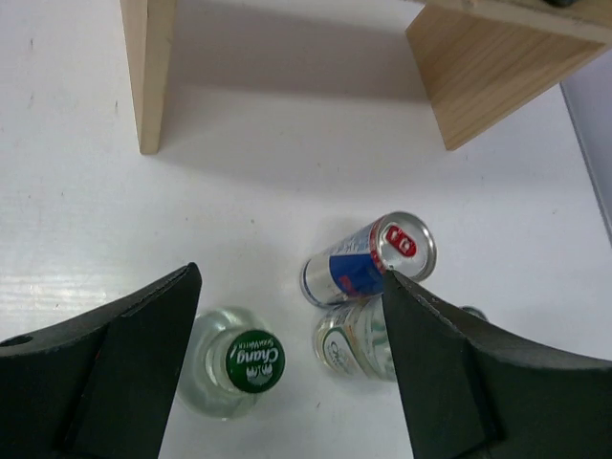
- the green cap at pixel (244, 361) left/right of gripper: left
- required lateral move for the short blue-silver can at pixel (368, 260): right
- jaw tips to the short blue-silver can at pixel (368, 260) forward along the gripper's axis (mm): 68
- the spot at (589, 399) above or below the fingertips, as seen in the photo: below
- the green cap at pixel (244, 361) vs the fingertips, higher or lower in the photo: lower
